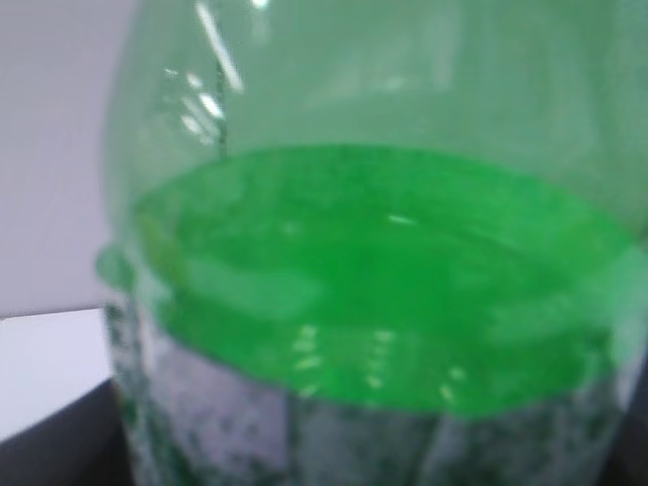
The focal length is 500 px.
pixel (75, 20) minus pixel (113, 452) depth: 17 cm
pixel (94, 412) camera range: 8 cm
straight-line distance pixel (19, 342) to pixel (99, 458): 22 cm
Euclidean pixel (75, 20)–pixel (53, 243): 13 cm
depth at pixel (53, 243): 29 cm
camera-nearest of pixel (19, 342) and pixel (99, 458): Pixel (99, 458)
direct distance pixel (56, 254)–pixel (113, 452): 25 cm
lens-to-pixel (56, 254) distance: 29 cm
